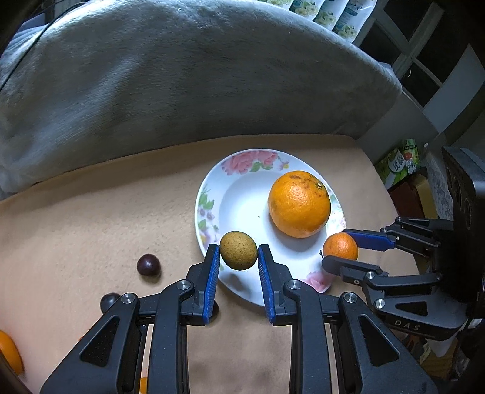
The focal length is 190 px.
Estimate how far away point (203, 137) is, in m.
0.213
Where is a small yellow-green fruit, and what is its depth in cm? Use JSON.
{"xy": [238, 250], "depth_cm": 11.2}
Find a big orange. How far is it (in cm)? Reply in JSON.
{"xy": [299, 204], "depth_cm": 16.8}
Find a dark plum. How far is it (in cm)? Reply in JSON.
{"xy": [148, 264], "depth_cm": 14.7}
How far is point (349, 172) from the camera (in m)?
0.289
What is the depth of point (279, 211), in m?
0.179
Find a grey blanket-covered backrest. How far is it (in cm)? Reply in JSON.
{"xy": [181, 75], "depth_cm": 12.5}
